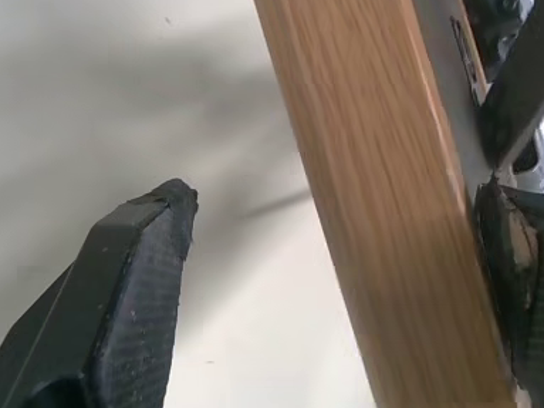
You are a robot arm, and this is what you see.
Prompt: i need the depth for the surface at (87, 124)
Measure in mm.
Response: 235

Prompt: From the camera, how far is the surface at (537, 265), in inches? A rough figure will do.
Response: 3

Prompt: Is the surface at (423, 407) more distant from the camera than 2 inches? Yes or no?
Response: yes

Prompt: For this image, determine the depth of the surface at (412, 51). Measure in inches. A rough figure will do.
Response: 3

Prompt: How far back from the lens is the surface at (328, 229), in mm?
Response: 90

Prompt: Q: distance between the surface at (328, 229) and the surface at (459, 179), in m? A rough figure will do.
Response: 0.02

